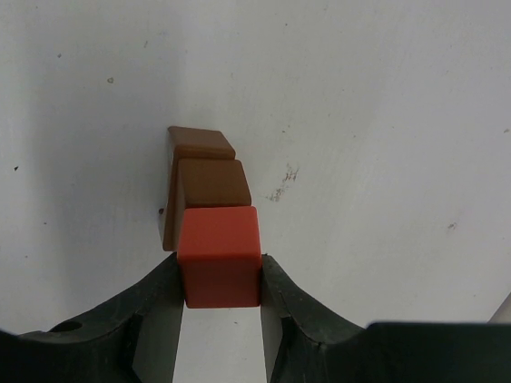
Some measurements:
Input: gripper aperture needed for the red cube at pixel x=219, y=250? Answer in cm. Use a full sentence.
Output: The real width of the red cube at pixel x=219, y=250 is roughly 2.9 centimeters.
Input: Which sits in front relative to the camera, the red cube at pixel x=219, y=250 or the brown block at pixel x=188, y=142? Use a full sentence.
Output: Measured from the camera, the closer of the red cube at pixel x=219, y=250 and the brown block at pixel x=188, y=142 is the red cube.
